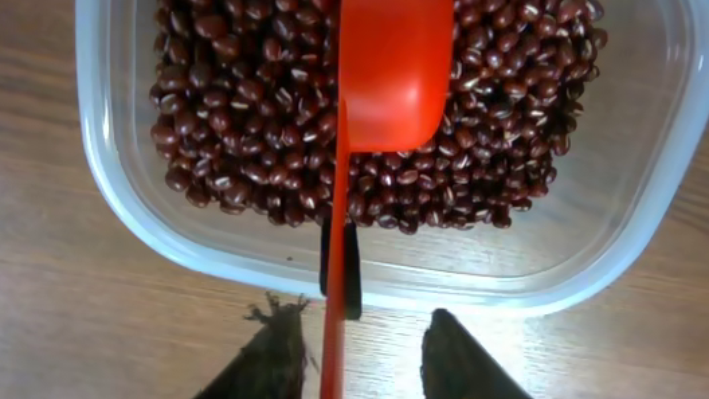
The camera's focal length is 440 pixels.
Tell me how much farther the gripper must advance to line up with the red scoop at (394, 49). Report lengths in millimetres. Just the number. 36
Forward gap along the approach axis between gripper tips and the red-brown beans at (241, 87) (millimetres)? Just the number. 50
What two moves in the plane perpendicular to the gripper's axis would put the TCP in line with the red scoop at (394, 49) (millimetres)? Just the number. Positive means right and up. +6, +54
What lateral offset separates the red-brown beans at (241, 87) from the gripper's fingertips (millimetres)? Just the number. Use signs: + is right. -37
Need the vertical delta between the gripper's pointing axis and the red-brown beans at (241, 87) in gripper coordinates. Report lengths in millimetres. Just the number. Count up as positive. +40
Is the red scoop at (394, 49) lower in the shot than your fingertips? no
